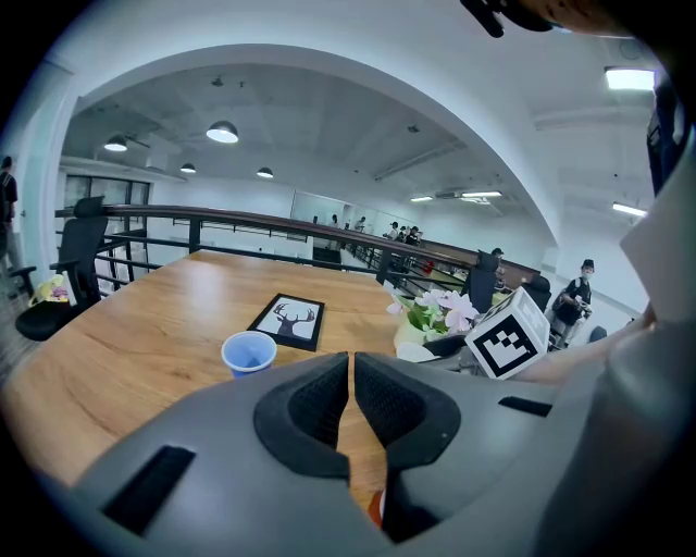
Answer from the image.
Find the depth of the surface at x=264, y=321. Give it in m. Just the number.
0.36
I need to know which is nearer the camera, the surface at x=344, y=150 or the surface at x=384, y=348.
surface at x=384, y=348
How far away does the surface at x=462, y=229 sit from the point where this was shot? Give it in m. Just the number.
5.07
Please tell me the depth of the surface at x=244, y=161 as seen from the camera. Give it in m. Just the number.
4.05
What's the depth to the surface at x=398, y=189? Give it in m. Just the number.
5.94
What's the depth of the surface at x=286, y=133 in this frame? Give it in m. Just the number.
3.55
